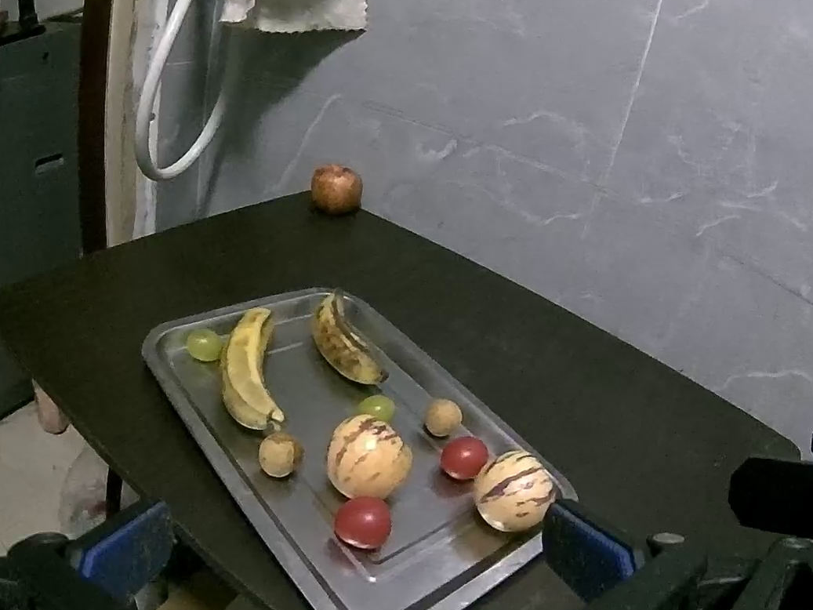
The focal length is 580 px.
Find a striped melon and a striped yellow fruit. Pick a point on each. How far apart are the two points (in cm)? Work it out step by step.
Striped melon: pixel (366, 461), depth ≈ 33.6 cm
Striped yellow fruit: pixel (514, 489), depth ≈ 34.0 cm
Difference across the image ≈ 9.2 cm
Depth difference = 34.0 - 33.6 = 0.4 cm
Total distance = √(difference across the image² + depth difference²) = √(9.2² + 0.4²) = 9.2 cm
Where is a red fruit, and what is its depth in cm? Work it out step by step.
Position in the image: (361, 524)
Opposite edges: (334, 522), (390, 522)
Size in the image = 390 - 334 = 56 px
Real size ≈ 3.3 cm
Distance from the camera = focal length · real size / size in the image = 580 · 3.3 / 56 = 34.2 cm
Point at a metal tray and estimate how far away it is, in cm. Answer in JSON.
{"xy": [440, 560], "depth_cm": 33.8}
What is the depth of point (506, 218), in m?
0.641
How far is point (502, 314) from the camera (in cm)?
59.6
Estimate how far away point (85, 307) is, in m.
0.470
